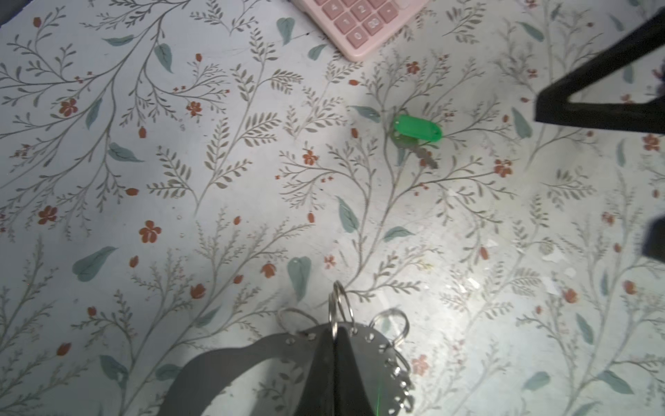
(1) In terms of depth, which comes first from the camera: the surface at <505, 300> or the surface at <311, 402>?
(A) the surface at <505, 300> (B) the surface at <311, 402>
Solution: B
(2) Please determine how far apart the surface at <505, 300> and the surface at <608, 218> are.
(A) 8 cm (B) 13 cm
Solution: B
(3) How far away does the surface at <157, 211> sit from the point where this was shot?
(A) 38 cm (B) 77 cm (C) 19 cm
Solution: C
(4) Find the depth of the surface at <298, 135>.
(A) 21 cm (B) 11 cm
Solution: A
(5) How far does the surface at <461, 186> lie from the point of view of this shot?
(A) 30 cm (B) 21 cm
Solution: B
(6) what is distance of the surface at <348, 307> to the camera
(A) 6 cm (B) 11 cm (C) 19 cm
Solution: C
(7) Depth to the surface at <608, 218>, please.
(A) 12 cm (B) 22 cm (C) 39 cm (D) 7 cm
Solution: B
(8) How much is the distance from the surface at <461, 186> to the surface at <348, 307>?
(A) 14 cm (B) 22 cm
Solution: A
